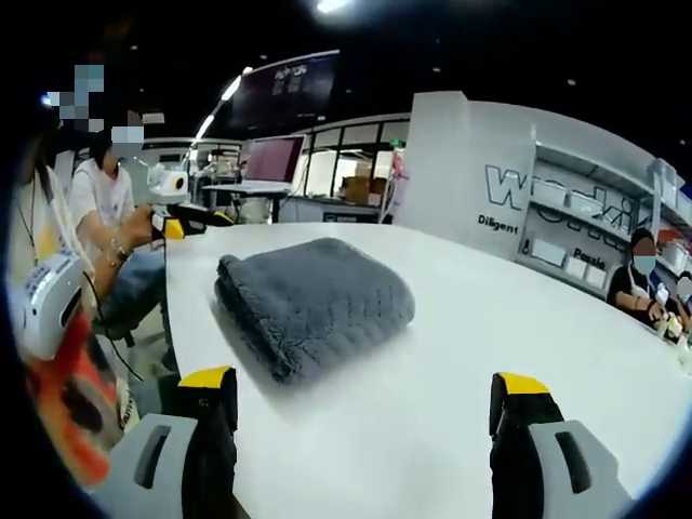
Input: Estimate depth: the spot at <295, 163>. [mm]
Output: 856 millimeters.
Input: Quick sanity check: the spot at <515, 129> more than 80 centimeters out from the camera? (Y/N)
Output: Y.
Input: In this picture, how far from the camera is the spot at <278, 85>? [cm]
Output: 72.0 centimeters.
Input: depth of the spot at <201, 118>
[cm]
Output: 342.7 centimeters.
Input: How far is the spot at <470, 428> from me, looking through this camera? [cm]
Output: 13.3 centimeters.
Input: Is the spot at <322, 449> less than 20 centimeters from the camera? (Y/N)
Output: Y.
